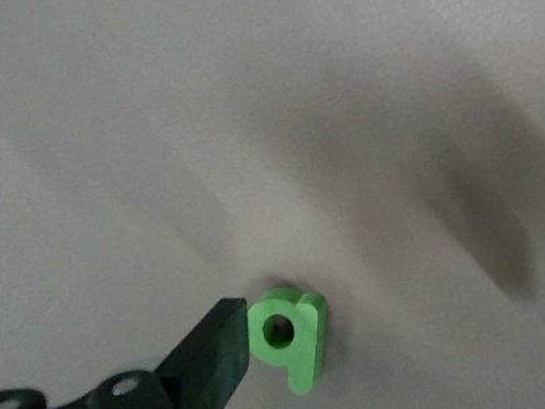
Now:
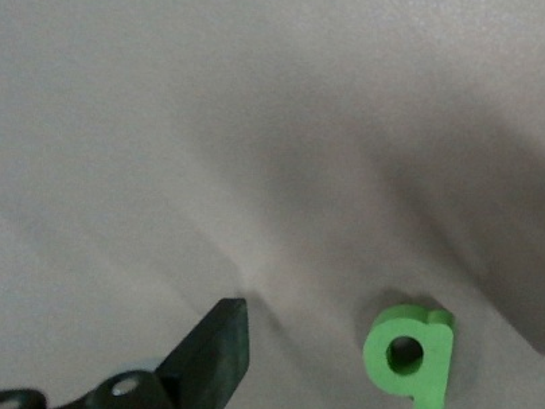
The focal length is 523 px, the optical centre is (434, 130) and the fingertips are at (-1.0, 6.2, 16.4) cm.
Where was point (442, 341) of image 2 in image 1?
[309, 319]
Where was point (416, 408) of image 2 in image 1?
[291, 376]
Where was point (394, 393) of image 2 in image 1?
[272, 363]
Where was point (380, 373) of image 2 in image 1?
[258, 346]
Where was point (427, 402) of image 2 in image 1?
[299, 372]
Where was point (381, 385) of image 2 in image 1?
[260, 356]
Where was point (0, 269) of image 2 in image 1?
out of view
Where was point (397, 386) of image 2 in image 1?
[274, 357]
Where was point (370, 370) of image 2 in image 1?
[253, 343]
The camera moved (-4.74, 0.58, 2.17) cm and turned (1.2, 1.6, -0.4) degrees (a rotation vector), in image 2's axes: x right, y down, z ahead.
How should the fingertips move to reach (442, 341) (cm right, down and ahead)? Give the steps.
Same point in image 1: (309, 319)
Lens distortion: small
With the camera's turn undone = (309, 319) rotated by (-1.2, -1.6, 0.4) degrees = (291, 332)
Shift in x = 291 - 442 = -151 px
Pixels from centre = 291 - 434 = -143 px
Depth = (focal length * move right - pixels from centre * move ahead) / shift = (523 * (-4.74) - (-143) * 2.17) / (-151) = (-2479.02 - (-310.31)) / (-151) = -2168.71 / (-151) = 14.4 cm
Right of the camera = (x - centre x) * depth / focal length = (442 - 434) * 14.4 / 523 = 0.2 cm
Down from the camera = (y - centre y) * depth / focal length = (341 - 130) * 14.4 / 523 = 5.8 cm
Offset = (right, down, depth) - fingertips = (0.2, 5.8, 14.4) - (-1.0, 6.2, 16.4) = (1.2, -0.4, -2.0) cm
Would closing now pinch that exact spot? yes
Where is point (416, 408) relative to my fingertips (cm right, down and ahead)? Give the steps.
Same point in image 1: (291, 376)
Lens distortion: small
With the camera's turn undone = (291, 376) rotated by (-1.2, -1.6, 0.4) degrees = (272, 391)
Shift in x = 272 - 416 = -144 px
Pixels from centre = 272 - 434 = -162 px
Depth = (focal length * move right - pixels from centre * move ahead) / shift = (523 * (-4.74) - (-162) * 2.17) / (-144) = (-2479.02 - (-351.54)) / (-144) = -2127.48 / (-144) = 14.8 cm
Right of the camera = (x - centre x) * depth / focal length = (416 - 434) * 14.8 / 523 = -0.5 cm
Down from the camera = (y - centre y) * depth / focal length = (408 - 130) * 14.8 / 523 = 7.9 cm
Offset = (right, down, depth) - fingertips = (-0.5, 7.9, 14.8) - (-1.0, 6.2, 16.4) = (0.5, 1.7, -1.6) cm
Would closing now pinch that exact spot? maybe
